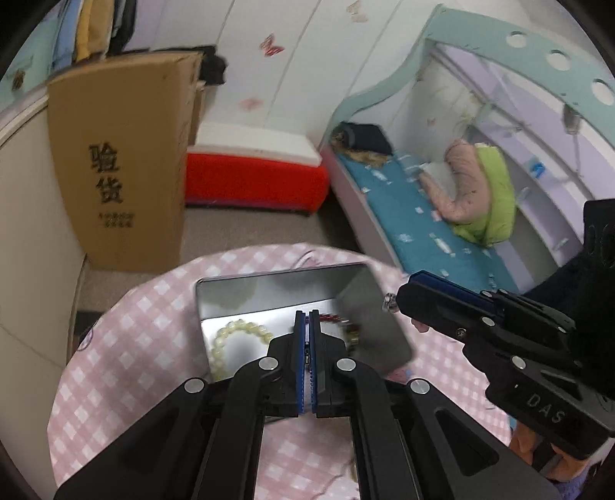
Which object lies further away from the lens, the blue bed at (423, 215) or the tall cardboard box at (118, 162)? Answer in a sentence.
Between the tall cardboard box at (118, 162) and the blue bed at (423, 215), the one that lies farther from the camera is the blue bed.
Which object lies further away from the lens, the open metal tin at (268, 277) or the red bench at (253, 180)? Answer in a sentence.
Between the red bench at (253, 180) and the open metal tin at (268, 277), the one that lies farther from the camera is the red bench.
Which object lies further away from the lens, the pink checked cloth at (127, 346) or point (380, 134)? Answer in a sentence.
Between point (380, 134) and the pink checked cloth at (127, 346), the one that lies farther from the camera is point (380, 134).
